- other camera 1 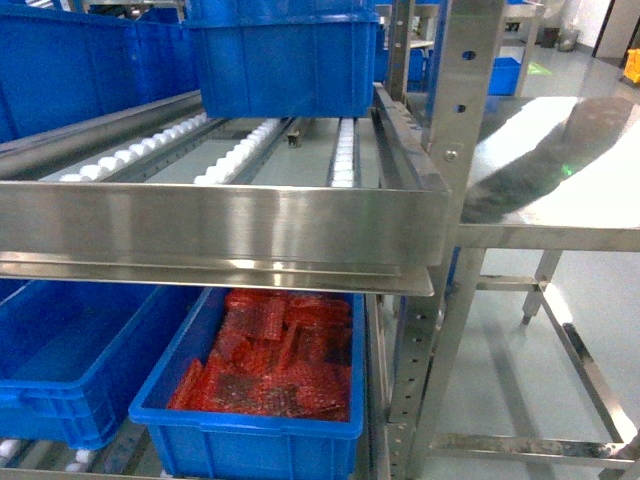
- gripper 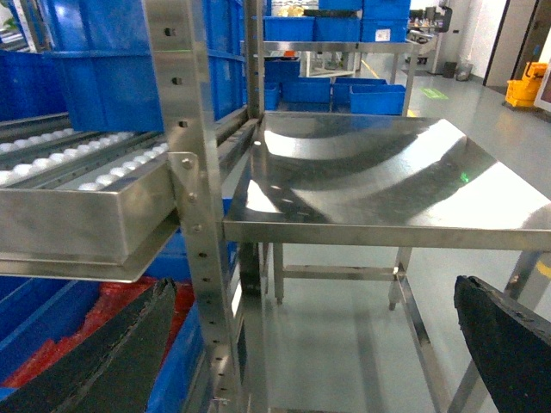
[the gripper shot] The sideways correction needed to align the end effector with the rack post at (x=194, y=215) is 13.1cm to the left.
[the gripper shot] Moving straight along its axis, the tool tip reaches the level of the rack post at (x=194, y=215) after 33.0cm.
